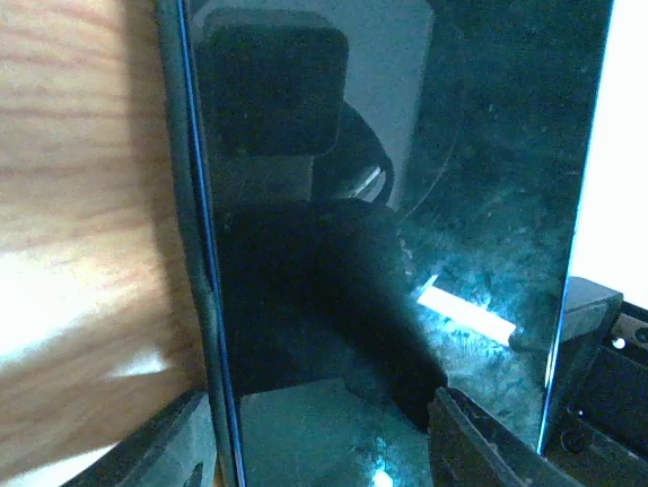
Need depth of the spot at pixel 287,397 from the camera.
Answer:
Around 3.5 inches.
What's the distance from my viewpoint to the spot at pixel 77,362?
Answer:
The depth is 2.7 inches.
So how much further back is the spot at pixel 561,149 than the spot at pixel 393,40, then?
Answer:
Roughly 0.9 inches farther from the camera.
If I drew a straight line from the spot at pixel 393,40 to the spot at pixel 561,149, how long would it be?
Answer:
~2.0 inches
